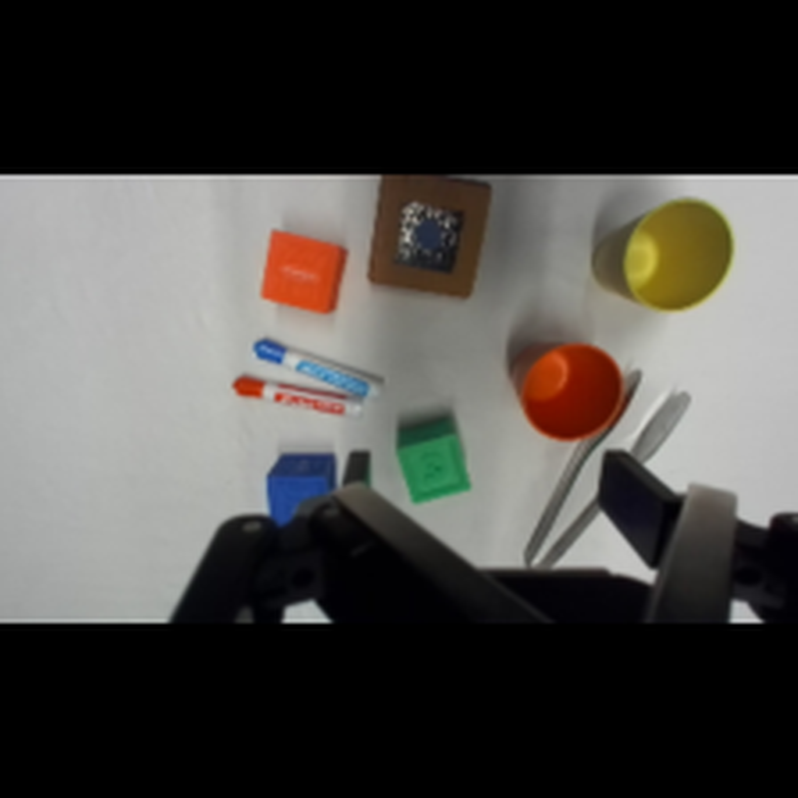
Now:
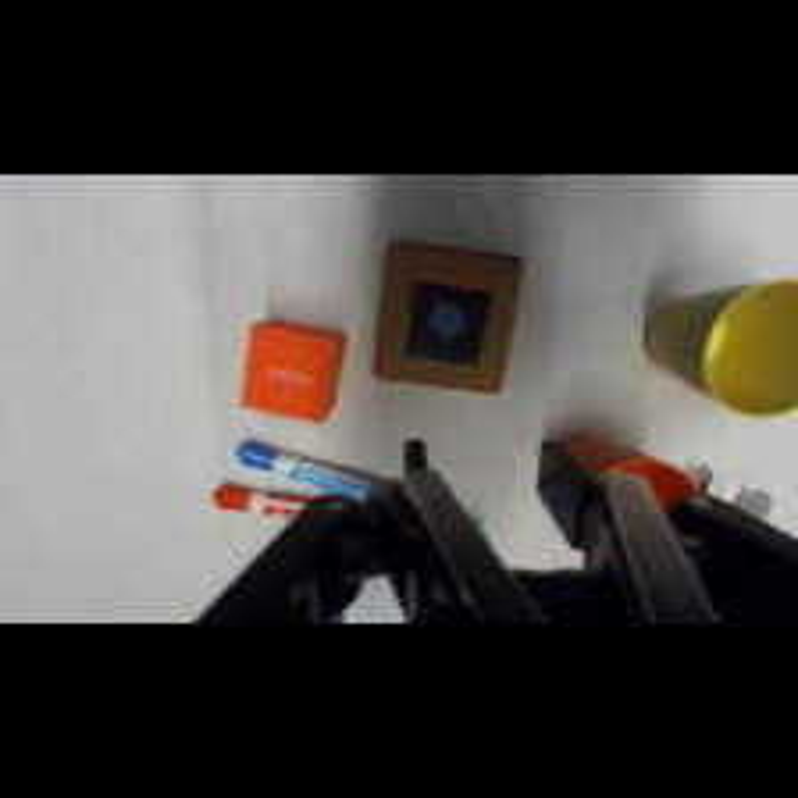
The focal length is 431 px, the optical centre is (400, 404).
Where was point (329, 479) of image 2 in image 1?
[329, 371]
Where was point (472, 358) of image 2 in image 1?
[447, 266]
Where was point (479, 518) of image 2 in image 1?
[451, 413]
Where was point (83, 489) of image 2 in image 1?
[125, 377]
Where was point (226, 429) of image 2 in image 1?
[245, 325]
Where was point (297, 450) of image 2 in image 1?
[303, 349]
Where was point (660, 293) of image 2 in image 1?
[605, 224]
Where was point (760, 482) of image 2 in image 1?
[685, 386]
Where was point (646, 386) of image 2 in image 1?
[593, 303]
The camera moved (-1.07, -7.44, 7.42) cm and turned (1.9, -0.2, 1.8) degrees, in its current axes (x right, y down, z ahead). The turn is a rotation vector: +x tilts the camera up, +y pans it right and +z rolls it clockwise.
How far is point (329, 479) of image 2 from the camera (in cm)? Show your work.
Match in image 1: (329, 371)
Lens distortion: small
Without the rotation = (329, 371) rotated by (-1.9, 0.2, -1.8) degrees = (330, 388)
Shift in y = 388 - 479 = -91 px
Pixels from centre = 388 - 404 = -16 px
Depth = (focal length × move down - pixels from centre × move ahead) / shift = (431 × (-7.44) - (-16) × 7.42) / (-91) = (-3206.64 - (-118.72)) / (-91) = -3087.92 / (-91) = 33.9 cm
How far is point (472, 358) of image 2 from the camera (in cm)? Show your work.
Match in image 1: (447, 266)
Lens distortion: small
Without the rotation = (447, 266) rotated by (-1.9, 0.2, -1.8) degrees = (444, 280)
Shift in y = 280 - 358 = -78 px
Pixels from centre = 280 - 404 = -124 px
Depth = (focal length × move down - pixels from centre × move ahead) / shift = (431 × (-7.44) - (-124) × 7.42) / (-78) = (-3206.64 - (-920.08)) / (-78) = -2286.56 / (-78) = 29.3 cm
